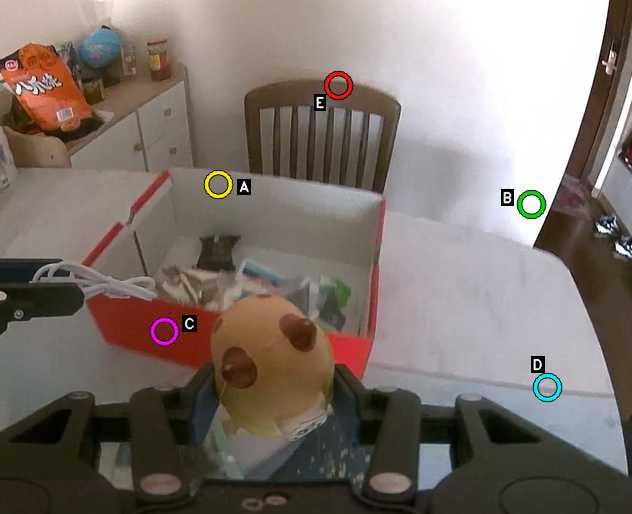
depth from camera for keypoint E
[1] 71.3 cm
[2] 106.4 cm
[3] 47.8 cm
[2]

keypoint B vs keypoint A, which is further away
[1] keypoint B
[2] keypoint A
[1]

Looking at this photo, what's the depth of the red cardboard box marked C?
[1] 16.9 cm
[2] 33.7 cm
[2]

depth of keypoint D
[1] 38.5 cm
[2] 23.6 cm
[1]

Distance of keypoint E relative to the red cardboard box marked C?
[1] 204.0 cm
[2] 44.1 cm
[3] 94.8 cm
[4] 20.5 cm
[3]

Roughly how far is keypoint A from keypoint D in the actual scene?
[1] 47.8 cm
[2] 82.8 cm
[1]

